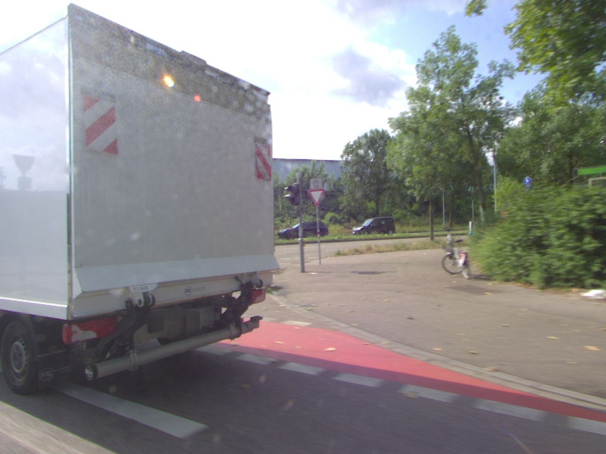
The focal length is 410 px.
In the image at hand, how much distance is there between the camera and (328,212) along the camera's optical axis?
54.7 meters

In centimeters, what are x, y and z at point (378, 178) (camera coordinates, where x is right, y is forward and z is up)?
(962, 5151, 588)

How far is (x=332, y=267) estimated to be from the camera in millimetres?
15409

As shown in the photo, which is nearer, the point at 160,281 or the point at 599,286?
the point at 160,281

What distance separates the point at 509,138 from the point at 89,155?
22879 millimetres

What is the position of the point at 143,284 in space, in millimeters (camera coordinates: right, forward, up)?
(-1526, 4038, -535)

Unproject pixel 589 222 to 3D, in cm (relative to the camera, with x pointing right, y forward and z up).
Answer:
(557, 774, 8)

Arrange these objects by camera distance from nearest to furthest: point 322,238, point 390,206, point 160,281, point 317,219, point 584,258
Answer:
point 160,281 → point 584,258 → point 322,238 → point 317,219 → point 390,206

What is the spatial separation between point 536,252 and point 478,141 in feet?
30.8

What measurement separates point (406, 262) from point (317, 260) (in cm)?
479

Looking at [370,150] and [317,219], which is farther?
[317,219]

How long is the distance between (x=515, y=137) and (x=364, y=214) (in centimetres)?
3690

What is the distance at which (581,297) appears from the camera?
22.7 ft

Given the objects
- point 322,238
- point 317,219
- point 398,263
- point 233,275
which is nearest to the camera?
point 233,275

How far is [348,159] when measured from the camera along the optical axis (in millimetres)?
48726

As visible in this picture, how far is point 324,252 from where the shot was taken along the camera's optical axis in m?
23.7

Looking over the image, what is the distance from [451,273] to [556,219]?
3.69 m

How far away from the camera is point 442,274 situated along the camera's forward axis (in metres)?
11.4

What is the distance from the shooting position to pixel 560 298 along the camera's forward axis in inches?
284

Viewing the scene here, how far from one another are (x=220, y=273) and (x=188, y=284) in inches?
16.2

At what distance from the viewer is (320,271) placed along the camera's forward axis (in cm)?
1414

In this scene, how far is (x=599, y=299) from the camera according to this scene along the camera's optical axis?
6.65 metres

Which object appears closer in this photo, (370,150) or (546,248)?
(546,248)
